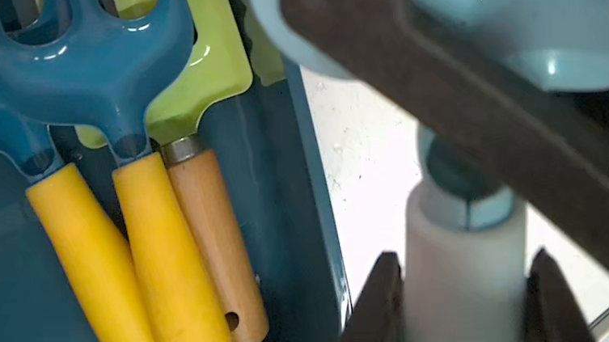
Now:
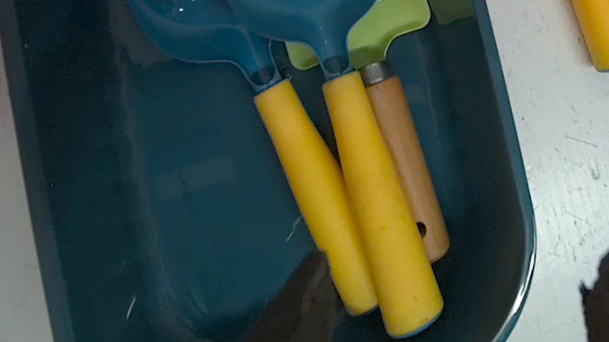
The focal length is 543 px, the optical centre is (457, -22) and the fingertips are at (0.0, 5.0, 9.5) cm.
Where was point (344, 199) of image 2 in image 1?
[138, 299]
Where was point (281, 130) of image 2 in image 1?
[60, 227]
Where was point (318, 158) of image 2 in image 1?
[106, 255]
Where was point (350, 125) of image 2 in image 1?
[145, 218]
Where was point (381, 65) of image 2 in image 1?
[191, 138]
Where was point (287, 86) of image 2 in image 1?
[70, 172]
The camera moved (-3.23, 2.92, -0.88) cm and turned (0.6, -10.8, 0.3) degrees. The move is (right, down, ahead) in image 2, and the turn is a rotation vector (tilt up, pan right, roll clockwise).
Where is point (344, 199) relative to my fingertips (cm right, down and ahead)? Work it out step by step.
In image 1: (138, 299)
Lens distortion: small
Without the rotation = (138, 299) rotated by (-0.6, 10.8, -0.3) degrees = (263, 280)
Disparity in x = 263 - 344 = -81 px
Pixels from centre = 263 - 457 = -194 px
Depth = (focal length * move right - pixels from centre * move ahead) / disparity = (543 * (-3.23) - (-194) * (-0.88)) / (-81) = (-1753.89 - 170.72) / (-81) = -1924.61 / (-81) = 23.8 cm
Right of the camera: about -4.9 cm
Down from the camera: about 9.0 cm
From the fingertips = (right, down, depth) - fingertips = (-4.9, 9.0, 23.8) - (0.0, 5.0, 9.5) = (-4.9, 4.0, 14.3) cm
Between the fingers? no
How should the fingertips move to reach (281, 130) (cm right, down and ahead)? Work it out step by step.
In image 1: (60, 227)
Lens distortion: small
Without the rotation = (60, 227) rotated by (-0.6, 10.8, -0.3) degrees = (199, 209)
Disparity in x = 199 - 281 = -82 px
Pixels from centre = 199 - 457 = -258 px
Depth = (focal length * move right - pixels from centre * move ahead) / disparity = (543 * (-3.23) - (-258) * (-0.88)) / (-82) = (-1753.89 - 227.04) / (-82) = -1980.93 / (-82) = 24.2 cm
Right of the camera: about -7.8 cm
Down from the camera: about 6.3 cm
From the fingertips = (right, down, depth) - fingertips = (-7.8, 6.3, 24.2) - (0.0, 5.0, 9.5) = (-7.8, 1.3, 14.7) cm
Between the fingers? no
